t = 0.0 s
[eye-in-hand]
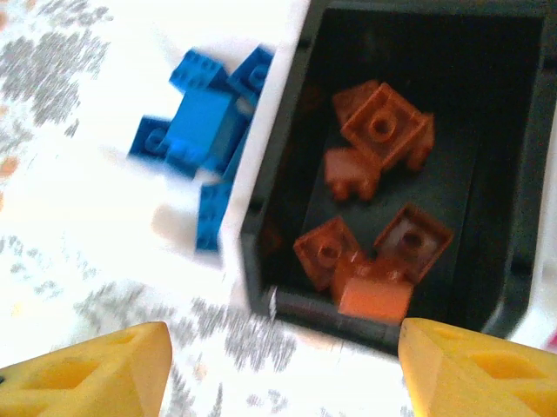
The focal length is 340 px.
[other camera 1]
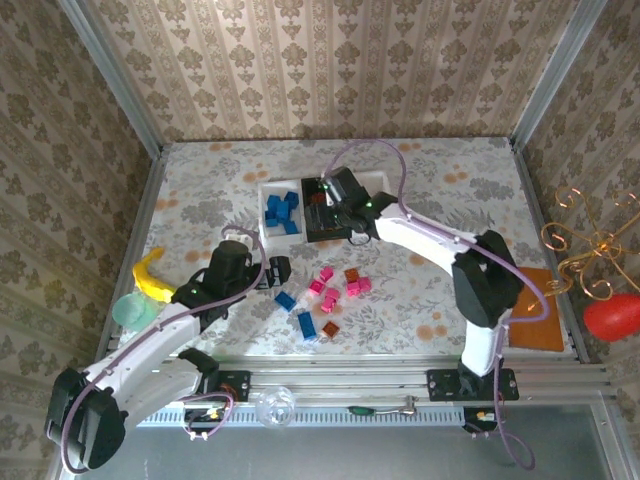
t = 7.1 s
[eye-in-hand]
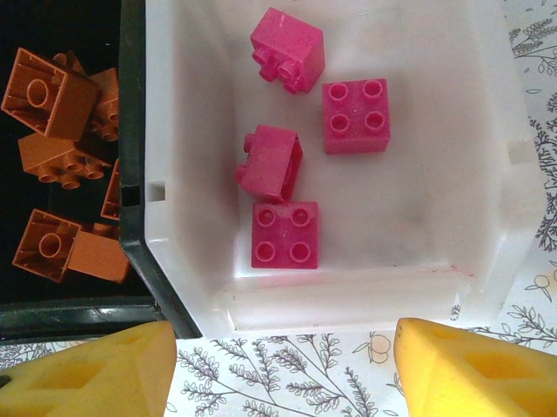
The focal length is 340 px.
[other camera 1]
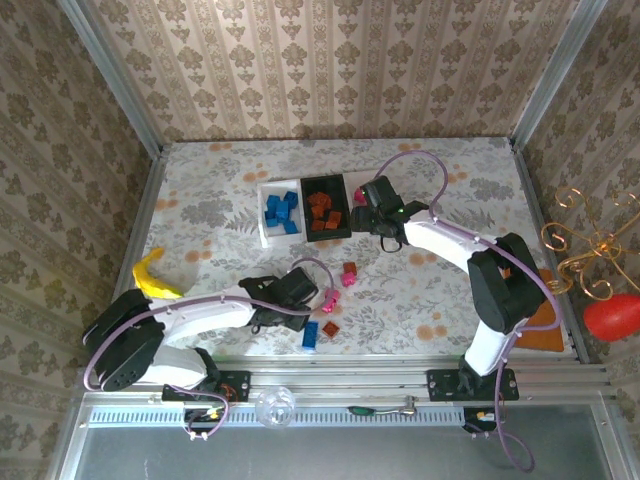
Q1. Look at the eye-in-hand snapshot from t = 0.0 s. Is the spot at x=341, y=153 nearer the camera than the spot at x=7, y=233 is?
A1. Yes

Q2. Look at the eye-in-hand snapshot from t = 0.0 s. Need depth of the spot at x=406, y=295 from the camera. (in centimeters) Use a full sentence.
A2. From the look of it, the spot at x=406, y=295 is 16.2 cm from the camera.

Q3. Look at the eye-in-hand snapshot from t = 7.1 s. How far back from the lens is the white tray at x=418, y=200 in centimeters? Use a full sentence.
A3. The depth at the white tray at x=418, y=200 is 17.2 cm.

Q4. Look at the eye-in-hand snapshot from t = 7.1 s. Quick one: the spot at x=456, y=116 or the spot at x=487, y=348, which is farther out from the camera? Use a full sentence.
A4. Of the spot at x=487, y=348 and the spot at x=456, y=116, the one with the larger depth is the spot at x=456, y=116.

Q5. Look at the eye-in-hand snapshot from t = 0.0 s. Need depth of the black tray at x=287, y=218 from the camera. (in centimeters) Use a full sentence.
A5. From where the picture was taken, the black tray at x=287, y=218 is about 19.3 cm away.

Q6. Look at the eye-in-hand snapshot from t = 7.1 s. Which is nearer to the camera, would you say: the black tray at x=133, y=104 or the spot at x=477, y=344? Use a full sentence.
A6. Of the black tray at x=133, y=104 and the spot at x=477, y=344, the camera is closer to the spot at x=477, y=344.

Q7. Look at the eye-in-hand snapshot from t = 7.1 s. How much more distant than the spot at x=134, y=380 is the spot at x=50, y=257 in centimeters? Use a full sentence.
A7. Seen from the camera, the spot at x=50, y=257 lies further off than the spot at x=134, y=380 by about 10.5 cm.

